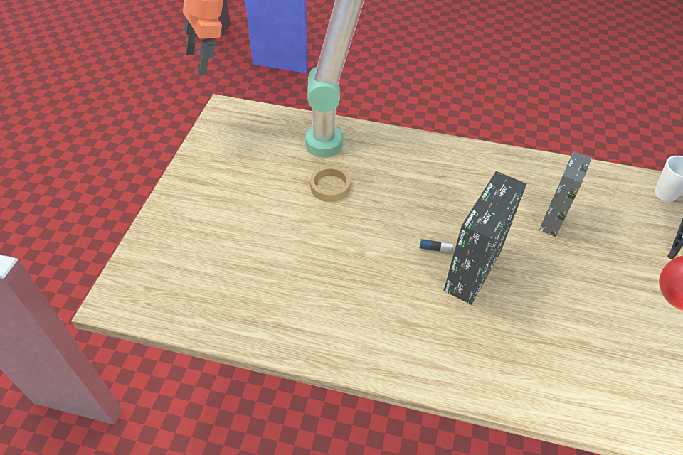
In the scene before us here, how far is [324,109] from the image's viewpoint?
132.7cm

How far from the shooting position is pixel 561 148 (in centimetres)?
284.5

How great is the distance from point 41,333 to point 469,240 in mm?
1104

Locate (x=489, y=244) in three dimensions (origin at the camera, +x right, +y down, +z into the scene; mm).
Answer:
(260, 29, 1020)

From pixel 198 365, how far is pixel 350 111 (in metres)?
1.54

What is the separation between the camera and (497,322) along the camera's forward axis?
1.14 m

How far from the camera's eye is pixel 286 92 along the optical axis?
3.09 m

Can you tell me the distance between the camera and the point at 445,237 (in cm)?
127.9

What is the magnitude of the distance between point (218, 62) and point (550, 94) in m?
1.83

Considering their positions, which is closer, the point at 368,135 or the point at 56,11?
the point at 368,135

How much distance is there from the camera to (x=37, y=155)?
9.031 feet

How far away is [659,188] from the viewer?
1353mm

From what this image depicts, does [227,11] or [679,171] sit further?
[227,11]

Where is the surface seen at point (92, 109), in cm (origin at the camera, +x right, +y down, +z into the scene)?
(-128.2, -60.6, 297.3)

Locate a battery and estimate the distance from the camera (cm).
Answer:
(436, 246), 124.0 cm

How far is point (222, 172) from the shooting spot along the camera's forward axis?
139.7 centimetres

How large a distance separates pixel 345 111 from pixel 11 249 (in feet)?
5.46

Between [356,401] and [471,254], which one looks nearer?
[471,254]
